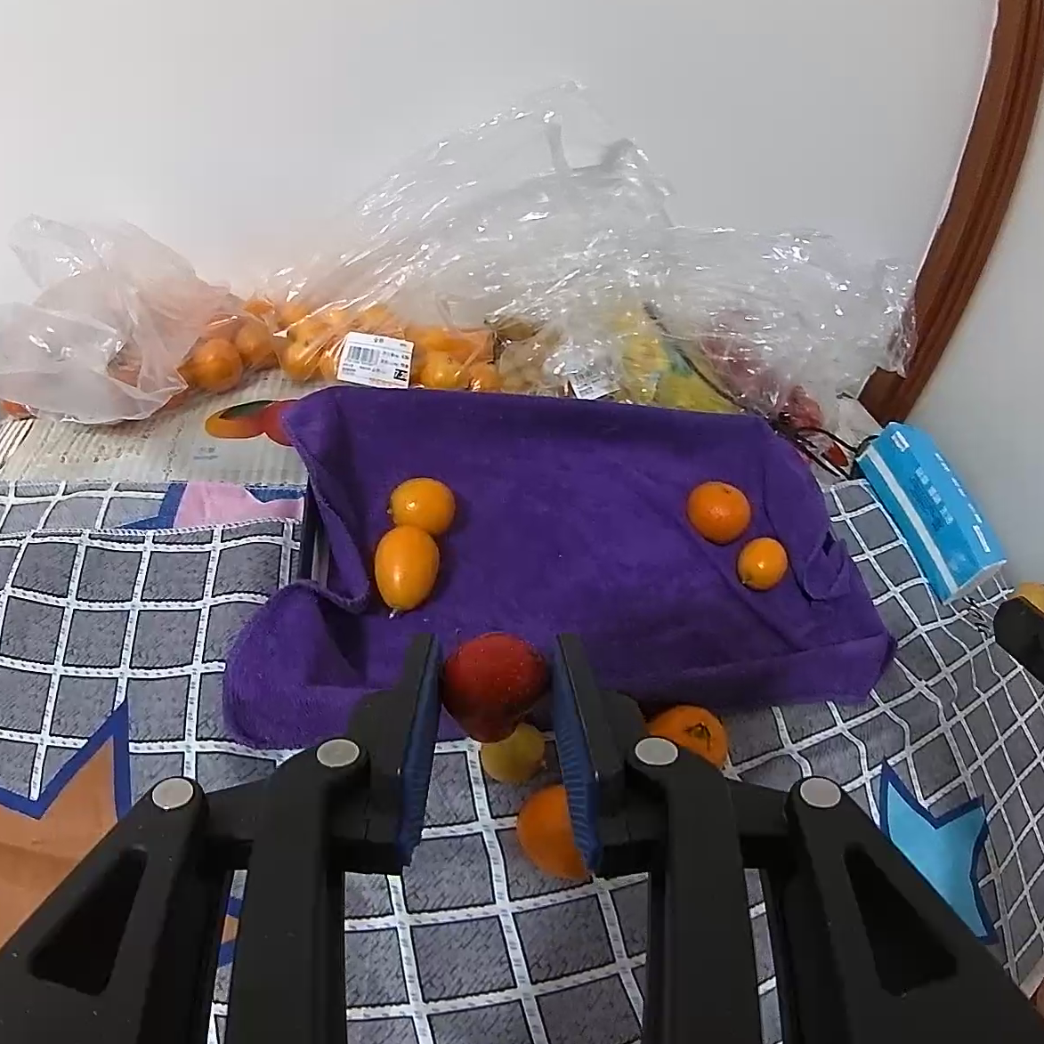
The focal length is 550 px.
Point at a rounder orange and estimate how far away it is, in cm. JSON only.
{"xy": [421, 504], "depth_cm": 28.3}
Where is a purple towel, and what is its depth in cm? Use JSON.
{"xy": [575, 515], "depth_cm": 33.4}
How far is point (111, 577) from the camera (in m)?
0.24
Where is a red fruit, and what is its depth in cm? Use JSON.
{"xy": [495, 684], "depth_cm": 10.8}
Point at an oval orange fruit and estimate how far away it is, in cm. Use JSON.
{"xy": [406, 566], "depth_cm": 25.6}
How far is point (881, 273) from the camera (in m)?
0.42
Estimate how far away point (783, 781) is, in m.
0.23
